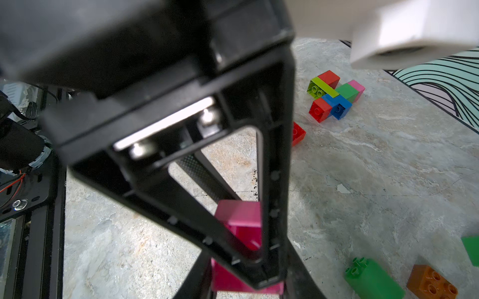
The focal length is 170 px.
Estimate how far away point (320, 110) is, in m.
0.333
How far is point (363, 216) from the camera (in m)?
0.259
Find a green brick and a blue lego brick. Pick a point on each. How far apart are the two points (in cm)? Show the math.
Green brick: at (346, 90), depth ≈ 35.2 cm
Blue lego brick: at (341, 105), depth ≈ 33.2 cm
Offset across the image ≈ 4.0 cm
Depth offset = 35.2 - 33.2 = 2.0 cm
Straight-line distance = √(offset across the image² + depth offset²) = √(4.0² + 2.0²) = 4.5 cm
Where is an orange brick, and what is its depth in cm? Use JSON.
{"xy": [428, 284], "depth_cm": 19.9}
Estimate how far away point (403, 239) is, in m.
0.245
